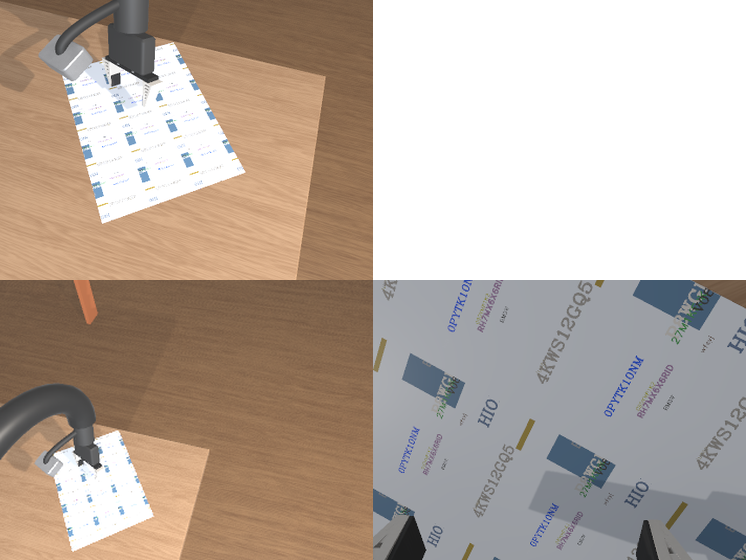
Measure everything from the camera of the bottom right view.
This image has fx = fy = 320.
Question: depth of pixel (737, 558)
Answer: 121 mm.

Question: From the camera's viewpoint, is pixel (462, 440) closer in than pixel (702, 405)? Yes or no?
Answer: No.

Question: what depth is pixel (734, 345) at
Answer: 105 mm.

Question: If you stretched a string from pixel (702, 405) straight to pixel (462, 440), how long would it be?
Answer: 93 mm.

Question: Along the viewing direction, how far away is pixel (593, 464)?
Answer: 123 mm.

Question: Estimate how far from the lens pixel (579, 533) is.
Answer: 132 mm.

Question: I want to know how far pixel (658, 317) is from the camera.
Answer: 107 mm.

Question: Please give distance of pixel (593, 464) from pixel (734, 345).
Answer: 64 mm.

